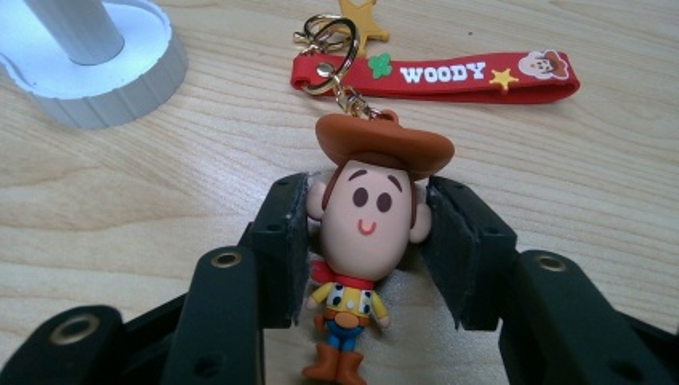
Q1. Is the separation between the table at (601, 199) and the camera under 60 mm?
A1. no

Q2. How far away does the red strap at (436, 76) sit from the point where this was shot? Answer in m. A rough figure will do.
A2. I'd estimate 0.14 m.

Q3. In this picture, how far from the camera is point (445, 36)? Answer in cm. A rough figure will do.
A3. 16 cm.

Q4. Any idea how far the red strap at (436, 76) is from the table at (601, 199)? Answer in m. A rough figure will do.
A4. I'd say 0.07 m.

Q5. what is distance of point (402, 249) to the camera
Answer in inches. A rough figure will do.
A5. It's 3 in away.

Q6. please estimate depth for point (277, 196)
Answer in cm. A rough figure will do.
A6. The depth is 8 cm.

